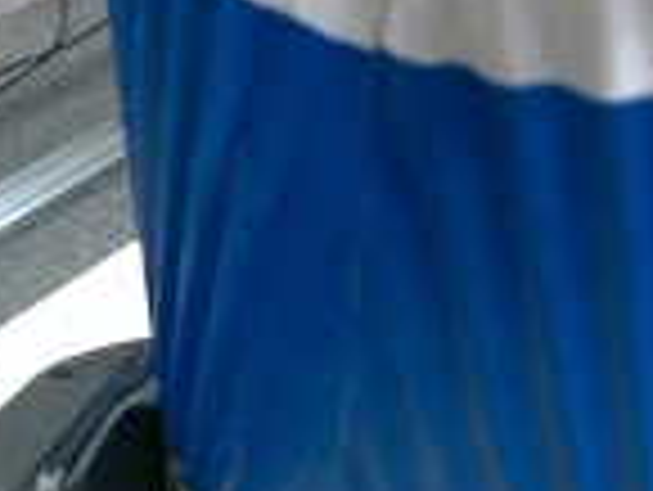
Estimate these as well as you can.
### From this vantage point, how far off is the spot at (353, 394) (centimetres)? Use a full sentence.
The range from the camera to the spot at (353, 394) is 6.1 cm.

### Q: distance between the spot at (200, 60) and the spot at (299, 376) (centimetres)? Use a full sentence.
The real-world distance between the spot at (200, 60) and the spot at (299, 376) is approximately 2.0 cm.

### How far back from the lens is the spot at (200, 60) (centimetres)? Tell me briefly.
The depth at the spot at (200, 60) is 5.6 cm.

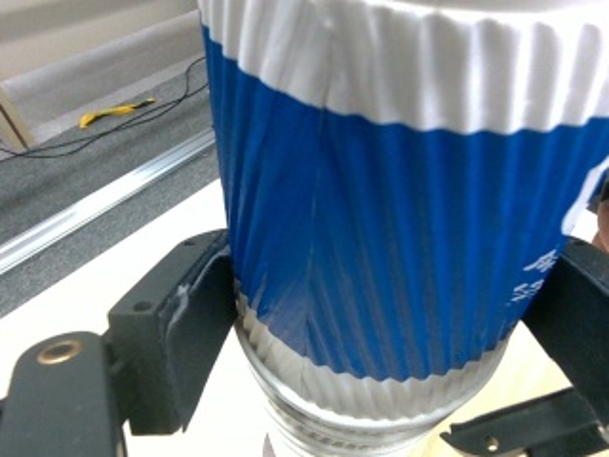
### From this vantage point, how far off is the spot at (78, 176) (centimetres)? Use a full sentence.
The range from the camera to the spot at (78, 176) is 140.1 cm.

### Q: distance between the spot at (195, 40) and the spot at (225, 158) (centimetres)? Use a full sentence.
The real-world distance between the spot at (195, 40) and the spot at (225, 158) is approximately 205.6 cm.

### How far back from the lens is the spot at (195, 40) (centimetres)? Tell me briefly.
The depth at the spot at (195, 40) is 188.6 cm.

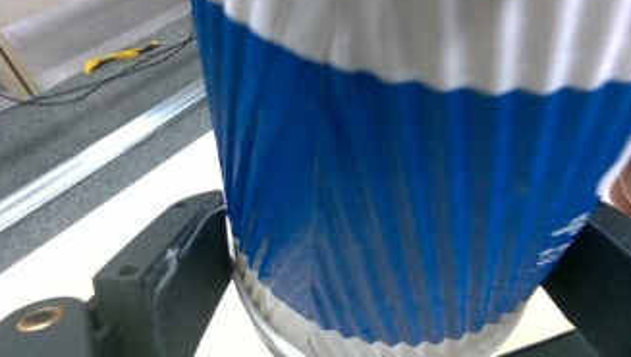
### From this vantage point, how far off is the spot at (502, 112) (centimetres)? Use a full sentence.
The range from the camera to the spot at (502, 112) is 4.5 cm.

### Q: distance between the spot at (502, 112) and the spot at (137, 176) (centimetres)? Use a full sentence.
The real-world distance between the spot at (502, 112) and the spot at (137, 176) is approximately 134.7 cm.

### How far back from the lens is the spot at (97, 85) (centimetres)? Tell me briefly.
The depth at the spot at (97, 85) is 149.9 cm.

